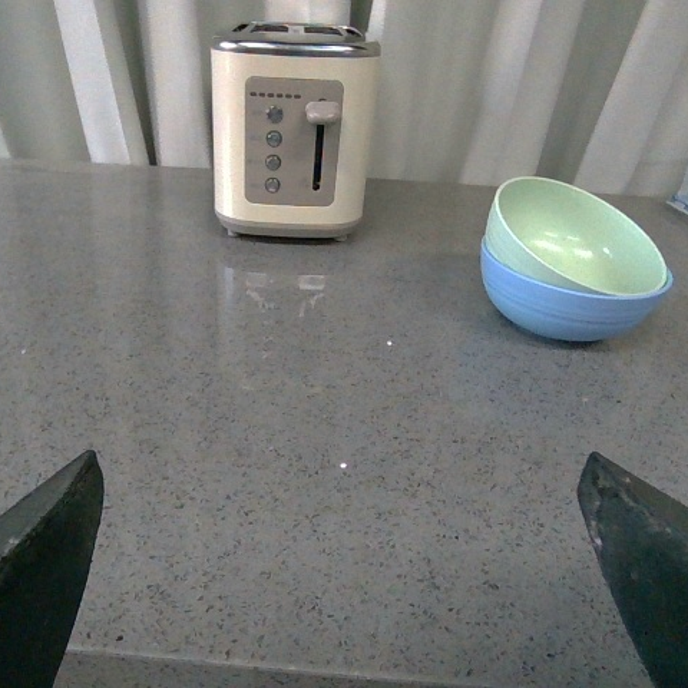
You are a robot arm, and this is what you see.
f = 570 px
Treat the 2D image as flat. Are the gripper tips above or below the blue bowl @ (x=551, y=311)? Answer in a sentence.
The gripper tips appear below the blue bowl @ (x=551, y=311) in the 2D image.
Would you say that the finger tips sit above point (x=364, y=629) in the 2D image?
Yes.
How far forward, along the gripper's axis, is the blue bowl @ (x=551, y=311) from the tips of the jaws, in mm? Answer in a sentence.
The forward distance from the fingertips along the tool axis to the blue bowl @ (x=551, y=311) is 275 millimeters.
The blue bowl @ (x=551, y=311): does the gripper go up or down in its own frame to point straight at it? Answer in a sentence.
For pointing at the blue bowl @ (x=551, y=311), the required vertical shift in the gripper's frame is down.
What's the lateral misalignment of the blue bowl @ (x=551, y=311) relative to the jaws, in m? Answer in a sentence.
Centering the tool tip on the blue bowl @ (x=551, y=311) calls for a sideways translation of 0.176 meters right.
